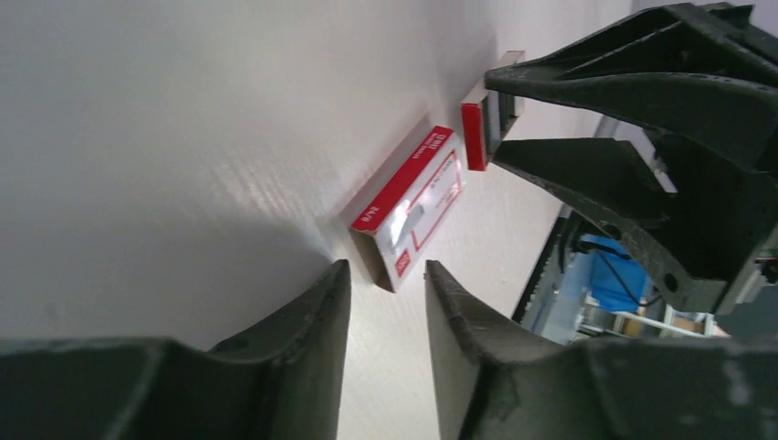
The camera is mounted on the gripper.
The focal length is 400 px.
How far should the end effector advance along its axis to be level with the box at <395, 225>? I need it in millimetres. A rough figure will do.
Only counting the approach direction, the box at <395, 225> is forward of the fingertip plane by 20 mm.

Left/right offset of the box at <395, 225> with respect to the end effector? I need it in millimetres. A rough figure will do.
Taken left-right from the claw, the box at <395, 225> is located 4 mm to the right.

